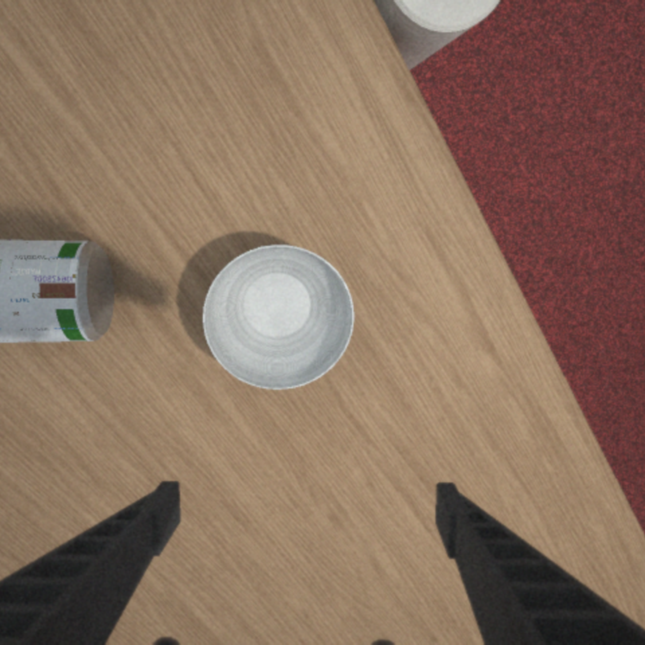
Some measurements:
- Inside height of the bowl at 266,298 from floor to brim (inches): 1.6
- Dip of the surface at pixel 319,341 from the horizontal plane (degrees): 52
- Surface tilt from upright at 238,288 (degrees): 46
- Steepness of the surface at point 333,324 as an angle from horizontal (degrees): 56
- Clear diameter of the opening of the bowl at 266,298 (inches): 4.0
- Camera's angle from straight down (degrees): 18
